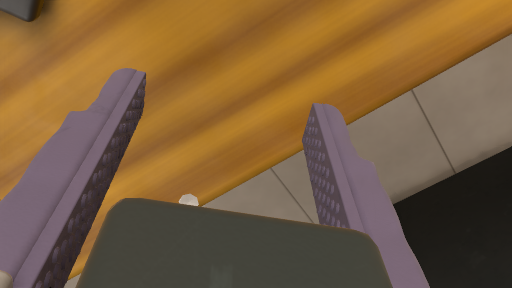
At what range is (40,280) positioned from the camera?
0.079m

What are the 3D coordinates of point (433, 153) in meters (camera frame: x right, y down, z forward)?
(0.517, 0.028, 1.306)

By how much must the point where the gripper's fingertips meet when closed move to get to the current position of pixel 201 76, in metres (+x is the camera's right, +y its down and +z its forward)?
(-0.031, -0.038, 0.178)

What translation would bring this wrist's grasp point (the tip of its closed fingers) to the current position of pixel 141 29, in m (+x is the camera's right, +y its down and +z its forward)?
(-0.073, -0.070, 0.159)

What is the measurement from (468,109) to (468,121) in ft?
0.126

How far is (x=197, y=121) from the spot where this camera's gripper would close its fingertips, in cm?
20.1

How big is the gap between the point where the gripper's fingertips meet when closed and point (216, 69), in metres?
0.181

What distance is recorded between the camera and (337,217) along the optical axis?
117mm

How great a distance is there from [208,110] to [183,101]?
2.1 centimetres

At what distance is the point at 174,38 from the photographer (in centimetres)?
33.0

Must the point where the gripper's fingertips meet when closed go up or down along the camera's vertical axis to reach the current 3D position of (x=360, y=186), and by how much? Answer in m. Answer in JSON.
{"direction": "down", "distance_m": 0.025}

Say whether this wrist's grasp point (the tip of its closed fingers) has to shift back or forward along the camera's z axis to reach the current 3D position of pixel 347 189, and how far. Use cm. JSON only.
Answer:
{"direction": "back", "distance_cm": 4.8}

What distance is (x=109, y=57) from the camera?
0.337m

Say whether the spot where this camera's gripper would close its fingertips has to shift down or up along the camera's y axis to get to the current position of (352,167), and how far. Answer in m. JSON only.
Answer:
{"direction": "down", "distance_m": 0.021}

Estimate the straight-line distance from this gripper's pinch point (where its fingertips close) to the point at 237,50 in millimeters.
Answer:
177

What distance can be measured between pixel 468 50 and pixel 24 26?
1.079ft

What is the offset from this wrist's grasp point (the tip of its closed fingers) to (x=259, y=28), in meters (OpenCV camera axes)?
(0.013, -0.071, 0.160)

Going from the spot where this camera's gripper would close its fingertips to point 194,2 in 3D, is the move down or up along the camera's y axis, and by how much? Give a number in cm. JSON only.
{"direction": "up", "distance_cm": 8.6}

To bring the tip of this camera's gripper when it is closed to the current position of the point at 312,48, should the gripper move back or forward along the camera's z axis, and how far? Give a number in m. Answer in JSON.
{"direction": "forward", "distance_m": 0.168}

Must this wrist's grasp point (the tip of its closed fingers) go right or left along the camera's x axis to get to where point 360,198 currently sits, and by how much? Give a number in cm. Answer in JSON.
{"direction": "right", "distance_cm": 3.8}
